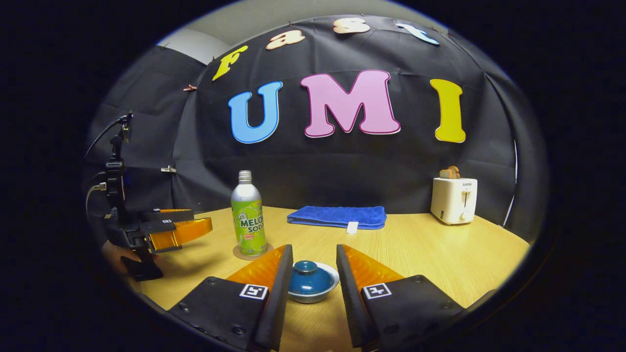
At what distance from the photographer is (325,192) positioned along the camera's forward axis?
694 mm

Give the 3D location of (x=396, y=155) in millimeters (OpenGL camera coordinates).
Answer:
(322, 112, -548)

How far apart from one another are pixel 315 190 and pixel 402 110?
0.536m

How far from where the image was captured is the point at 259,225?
310 mm

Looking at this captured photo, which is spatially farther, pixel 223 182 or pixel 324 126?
pixel 223 182

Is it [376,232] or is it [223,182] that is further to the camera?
[223,182]

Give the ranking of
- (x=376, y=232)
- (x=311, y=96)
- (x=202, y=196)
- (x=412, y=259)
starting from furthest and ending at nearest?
(x=202, y=196) → (x=311, y=96) → (x=376, y=232) → (x=412, y=259)

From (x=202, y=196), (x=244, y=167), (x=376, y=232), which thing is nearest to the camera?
(x=376, y=232)

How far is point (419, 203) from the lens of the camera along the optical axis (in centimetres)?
56.0

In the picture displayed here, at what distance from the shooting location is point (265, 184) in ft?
2.587

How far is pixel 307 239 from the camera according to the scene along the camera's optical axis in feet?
1.382

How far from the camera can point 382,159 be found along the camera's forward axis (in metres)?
0.573

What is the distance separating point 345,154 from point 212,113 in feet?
2.936

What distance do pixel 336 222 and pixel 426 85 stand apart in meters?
0.721

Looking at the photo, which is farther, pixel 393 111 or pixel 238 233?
pixel 393 111

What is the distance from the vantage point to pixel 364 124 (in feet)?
1.821

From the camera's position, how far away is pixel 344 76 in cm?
52.2

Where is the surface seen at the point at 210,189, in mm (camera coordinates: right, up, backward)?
(-702, -72, -900)

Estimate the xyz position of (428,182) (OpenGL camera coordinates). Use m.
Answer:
(0.469, -0.007, -0.527)

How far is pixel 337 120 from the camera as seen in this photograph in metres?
0.588

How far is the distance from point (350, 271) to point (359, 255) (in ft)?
0.081

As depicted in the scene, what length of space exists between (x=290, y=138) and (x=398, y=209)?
1.950 feet

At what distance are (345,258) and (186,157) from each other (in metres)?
1.164
